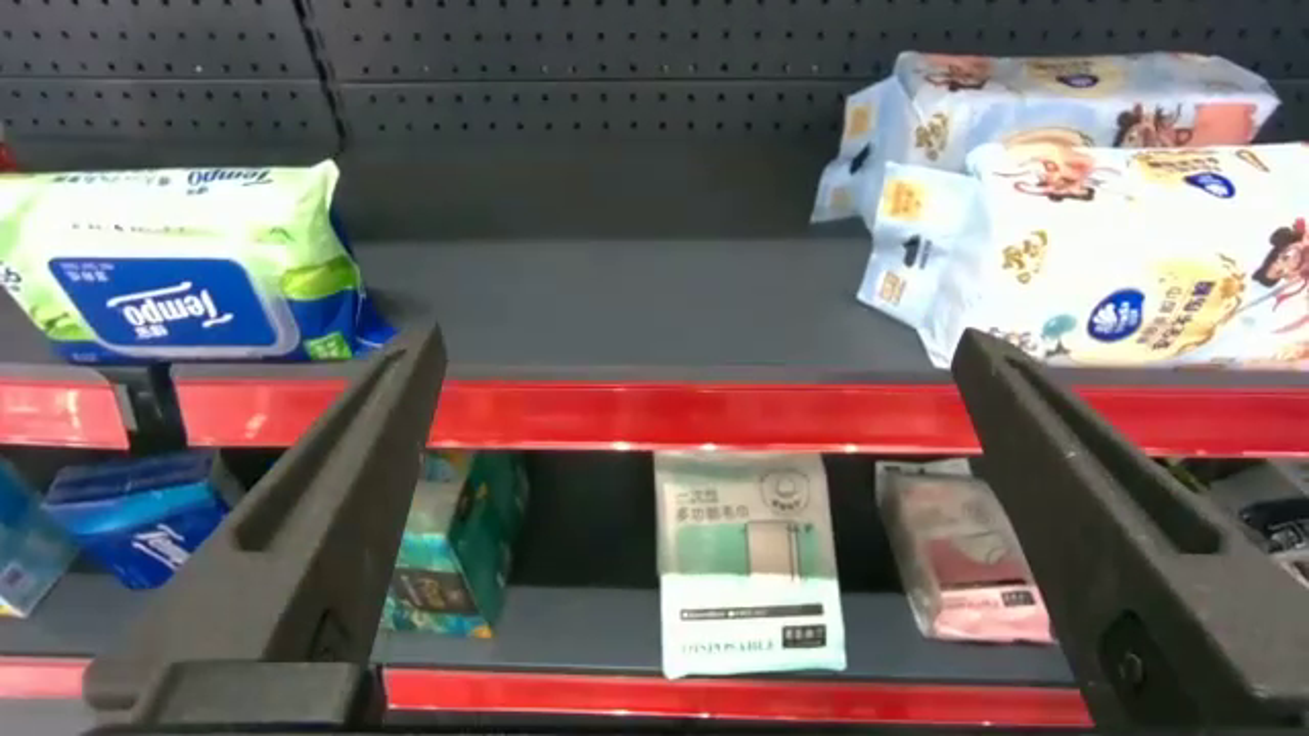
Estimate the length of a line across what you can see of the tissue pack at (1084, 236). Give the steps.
Real size ≈ 10.4 cm
Edge pixels: (1084, 150), (1084, 364)
Apparent size = 364 − 150 = 214 px
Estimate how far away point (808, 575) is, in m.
0.66
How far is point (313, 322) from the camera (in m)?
0.37
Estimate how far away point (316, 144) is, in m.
0.60
